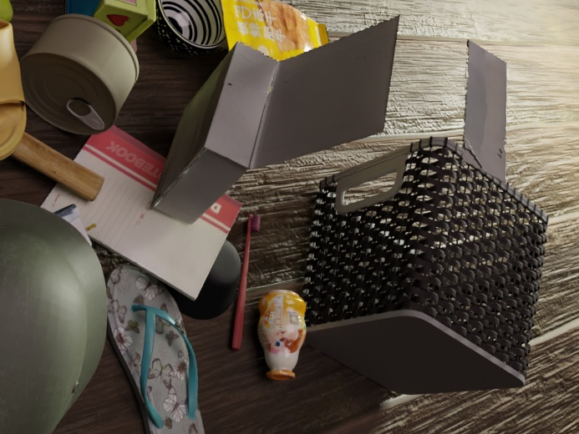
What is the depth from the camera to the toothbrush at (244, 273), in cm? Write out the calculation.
Opposite edges: (254, 214), (235, 350)
True span parallel to the image plane ≈ 18.1 cm
Span in pixels = √((254 − 235)² + (350 − 214)²) = 137 px
Focal length ≈ 770 px
Distance = focal length × true span / span in pixels = 770 × 18.1 / 137 = 101.7 cm
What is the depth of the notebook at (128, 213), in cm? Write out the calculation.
Opposite edges: (74, 159), (220, 250)
True span parallel to the image plane ≈ 20.8 cm
Span in pixels = √((220 − 74)² + (250 − 159)²) = 172 px
Distance = focal length × true span / span in pixels = 770 × 20.8 / 172 = 93.1 cm
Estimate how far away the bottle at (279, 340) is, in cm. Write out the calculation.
Opposite edges: (281, 289), (281, 380)
True span parallel to the image plane ≈ 11.6 cm
Span in pixels = 380 − 289 = 91 px
Distance = focal length × true span / span in pixels = 770 × 11.6 / 91 = 98.2 cm
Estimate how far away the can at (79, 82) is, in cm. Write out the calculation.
Opposite edges: (103, 22), (50, 124)
True span parallel to the image plane ≈ 13.5 cm
Span in pixels = √((103 − 50)² + (124 − 22)²) = 115 px
Distance = focal length × true span / span in pixels = 770 × 13.5 / 115 = 90.4 cm
